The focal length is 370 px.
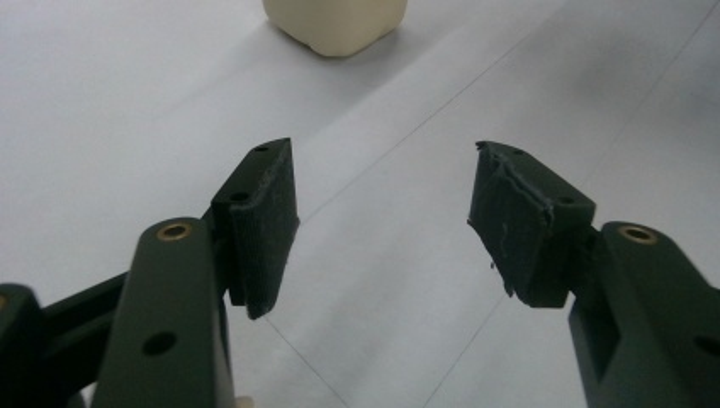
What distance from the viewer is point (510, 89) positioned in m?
0.24

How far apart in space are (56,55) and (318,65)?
0.16 metres

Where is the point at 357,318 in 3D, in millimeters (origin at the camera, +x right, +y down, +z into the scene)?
(-1, 49, 158)

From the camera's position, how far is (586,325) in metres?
0.07

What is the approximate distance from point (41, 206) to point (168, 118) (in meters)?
0.07

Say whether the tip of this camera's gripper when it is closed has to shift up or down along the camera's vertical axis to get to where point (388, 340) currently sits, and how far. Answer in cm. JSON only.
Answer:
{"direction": "down", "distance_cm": 6.2}

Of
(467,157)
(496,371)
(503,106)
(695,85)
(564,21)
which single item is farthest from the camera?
(564,21)

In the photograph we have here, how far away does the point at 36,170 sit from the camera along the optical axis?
184 mm

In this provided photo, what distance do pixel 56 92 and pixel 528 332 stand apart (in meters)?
0.28

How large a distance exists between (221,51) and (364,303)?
0.19 m

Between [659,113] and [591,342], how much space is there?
24.7 centimetres

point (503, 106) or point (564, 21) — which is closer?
point (503, 106)

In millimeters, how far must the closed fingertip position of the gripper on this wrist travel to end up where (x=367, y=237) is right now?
74

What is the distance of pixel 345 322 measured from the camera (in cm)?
15.6

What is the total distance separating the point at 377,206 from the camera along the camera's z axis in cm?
18.9

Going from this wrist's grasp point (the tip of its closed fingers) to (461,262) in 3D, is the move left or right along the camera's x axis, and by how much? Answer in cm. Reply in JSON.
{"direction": "right", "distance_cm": 4.3}

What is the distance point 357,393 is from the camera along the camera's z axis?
142 mm

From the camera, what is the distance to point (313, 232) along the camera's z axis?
17.8 centimetres

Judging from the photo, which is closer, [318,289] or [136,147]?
[318,289]

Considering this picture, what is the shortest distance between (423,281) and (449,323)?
2.1cm

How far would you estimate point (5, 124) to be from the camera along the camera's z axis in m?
0.20

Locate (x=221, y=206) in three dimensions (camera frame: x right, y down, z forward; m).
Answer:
(-0.029, 0.000, 0.076)

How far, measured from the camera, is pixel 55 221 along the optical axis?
0.17m

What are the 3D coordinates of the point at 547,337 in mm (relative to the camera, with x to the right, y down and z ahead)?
(82, 58, 160)

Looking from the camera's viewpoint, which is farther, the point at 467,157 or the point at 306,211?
the point at 467,157

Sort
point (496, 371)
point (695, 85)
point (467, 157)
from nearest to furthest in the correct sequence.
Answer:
point (496, 371), point (467, 157), point (695, 85)

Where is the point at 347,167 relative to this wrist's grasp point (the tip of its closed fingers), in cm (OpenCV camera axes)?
(-1.2, -1.5, 9.3)
